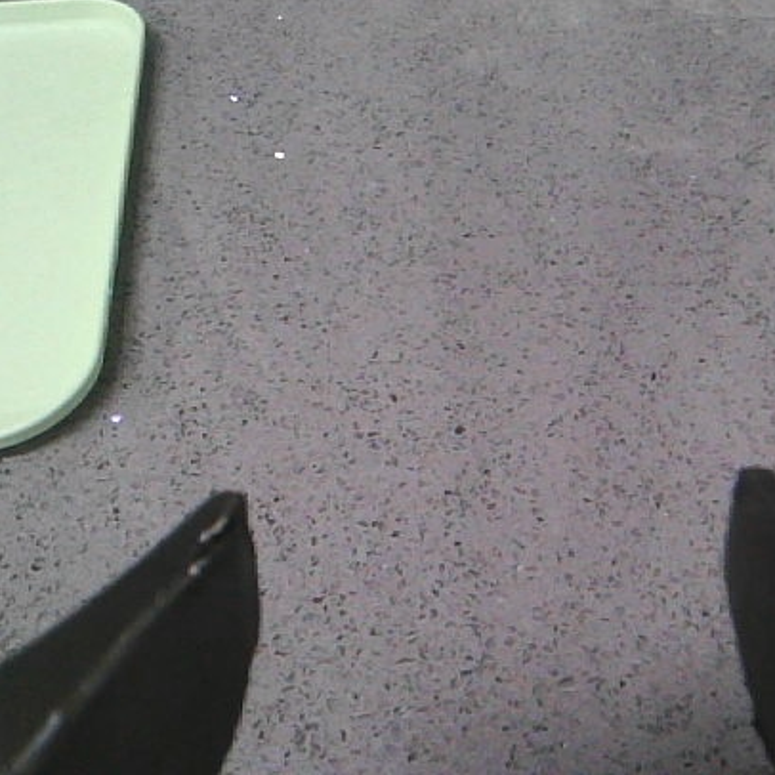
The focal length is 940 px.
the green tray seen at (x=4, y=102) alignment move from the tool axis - left 8.9 in, up 0.0 in
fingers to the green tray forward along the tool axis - 13.5 in
